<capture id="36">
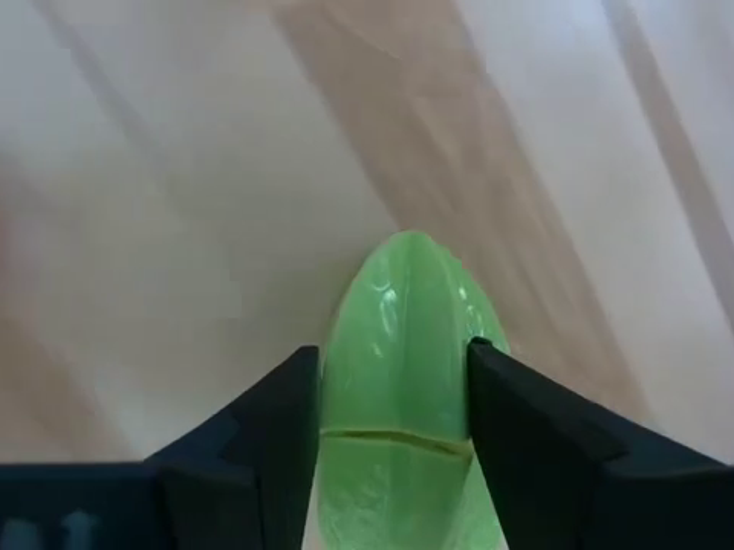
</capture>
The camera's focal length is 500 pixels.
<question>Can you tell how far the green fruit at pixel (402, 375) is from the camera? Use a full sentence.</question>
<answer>From the lens, the green fruit at pixel (402, 375) is about 9.9 cm away.</answer>
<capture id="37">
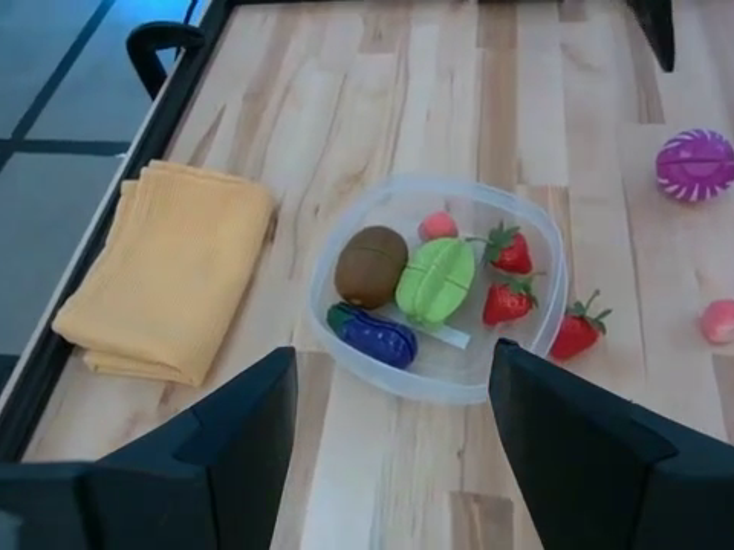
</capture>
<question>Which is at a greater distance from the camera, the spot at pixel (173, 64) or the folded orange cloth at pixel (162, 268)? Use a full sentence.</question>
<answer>In terms of distance to the camera, between the spot at pixel (173, 64) and the folded orange cloth at pixel (162, 268) the larger belongs to the spot at pixel (173, 64).</answer>
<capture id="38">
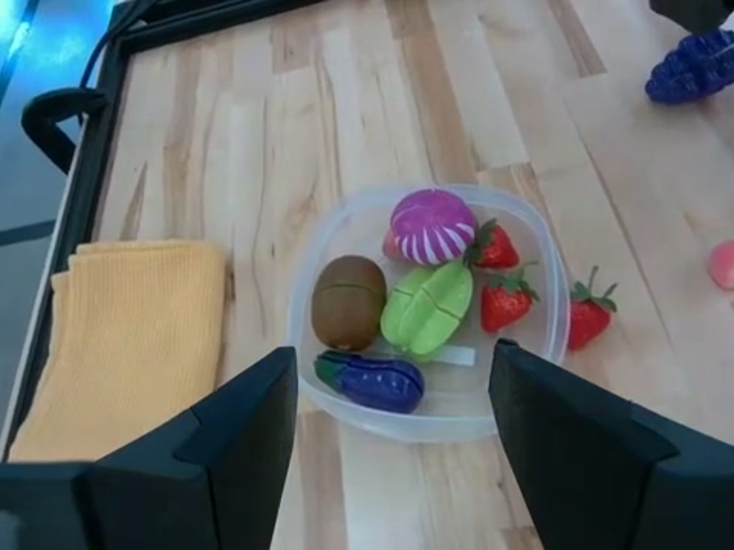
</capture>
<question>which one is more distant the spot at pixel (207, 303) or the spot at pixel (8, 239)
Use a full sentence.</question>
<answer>Between the spot at pixel (207, 303) and the spot at pixel (8, 239), the object deeper in the scene is the spot at pixel (8, 239).</answer>
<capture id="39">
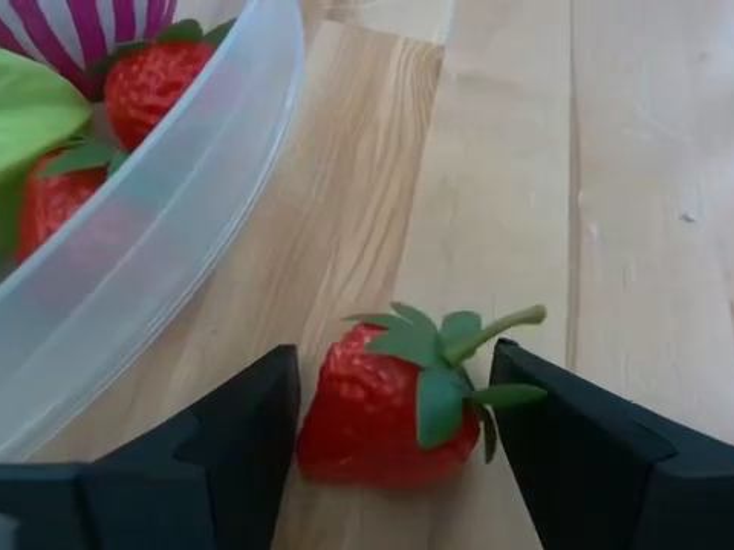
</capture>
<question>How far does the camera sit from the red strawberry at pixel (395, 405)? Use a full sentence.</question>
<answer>The red strawberry at pixel (395, 405) appears at a camera distance of 9.1 cm.</answer>
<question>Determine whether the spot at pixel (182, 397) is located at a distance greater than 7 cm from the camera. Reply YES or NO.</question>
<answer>YES</answer>
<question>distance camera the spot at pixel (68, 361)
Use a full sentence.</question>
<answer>The distance from the camera to the spot at pixel (68, 361) comes out to 7.1 cm.</answer>
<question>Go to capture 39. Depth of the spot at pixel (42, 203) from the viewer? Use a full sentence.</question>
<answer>The camera is separated from the spot at pixel (42, 203) by 8.6 cm.</answer>
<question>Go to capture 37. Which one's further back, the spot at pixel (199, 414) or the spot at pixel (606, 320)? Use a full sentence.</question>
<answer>Seen from the camera, of the spot at pixel (199, 414) and the spot at pixel (606, 320) the further one is the spot at pixel (606, 320).</answer>
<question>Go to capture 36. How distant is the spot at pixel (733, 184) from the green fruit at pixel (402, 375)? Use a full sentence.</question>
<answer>The distance of the green fruit at pixel (402, 375) from the spot at pixel (733, 184) is about 15.6 cm.</answer>
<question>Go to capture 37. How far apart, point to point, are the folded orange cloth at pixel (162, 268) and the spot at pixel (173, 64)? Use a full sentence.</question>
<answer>Going straight from the folded orange cloth at pixel (162, 268) to the spot at pixel (173, 64) covers 30.4 cm.</answer>
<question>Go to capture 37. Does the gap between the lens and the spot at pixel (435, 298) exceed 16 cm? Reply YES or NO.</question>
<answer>YES</answer>
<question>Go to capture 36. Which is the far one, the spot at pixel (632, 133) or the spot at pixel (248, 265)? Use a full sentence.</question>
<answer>Of the spot at pixel (632, 133) and the spot at pixel (248, 265), the one with the larger depth is the spot at pixel (632, 133).</answer>
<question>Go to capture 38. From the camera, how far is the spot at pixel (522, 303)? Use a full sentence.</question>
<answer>The spot at pixel (522, 303) has a depth from the camera of 32.0 cm.</answer>
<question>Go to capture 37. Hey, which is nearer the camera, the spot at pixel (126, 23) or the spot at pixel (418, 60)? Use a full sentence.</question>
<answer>Between the spot at pixel (126, 23) and the spot at pixel (418, 60), the lens is nearest to the spot at pixel (418, 60).</answer>
